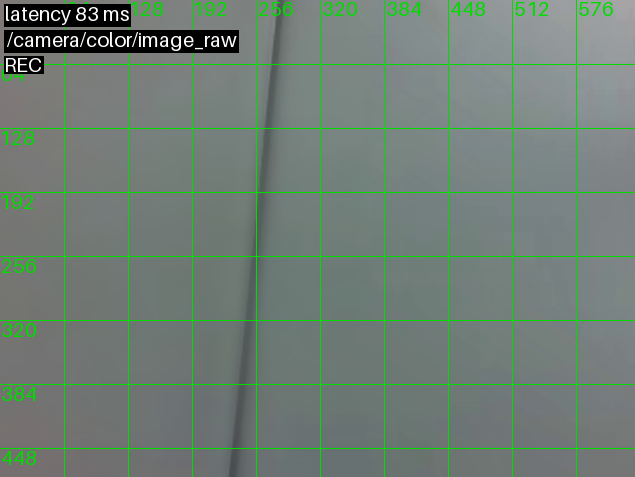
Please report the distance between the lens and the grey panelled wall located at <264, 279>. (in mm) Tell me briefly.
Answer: 515 millimeters or so.
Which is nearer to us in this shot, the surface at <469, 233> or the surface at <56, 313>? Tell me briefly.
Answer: The surface at <56, 313>, it seems.
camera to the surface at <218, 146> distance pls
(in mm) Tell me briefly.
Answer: That's 511 millimeters.
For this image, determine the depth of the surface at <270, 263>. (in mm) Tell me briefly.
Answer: Somewhere near 520 millimeters.
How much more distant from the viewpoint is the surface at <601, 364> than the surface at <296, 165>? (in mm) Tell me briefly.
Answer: Estimated 192 millimeters.
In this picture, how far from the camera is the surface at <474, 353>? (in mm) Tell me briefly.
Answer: I'd estimate 631 millimeters.
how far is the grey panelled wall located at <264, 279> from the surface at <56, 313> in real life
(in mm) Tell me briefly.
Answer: Estimated: 123 millimeters.
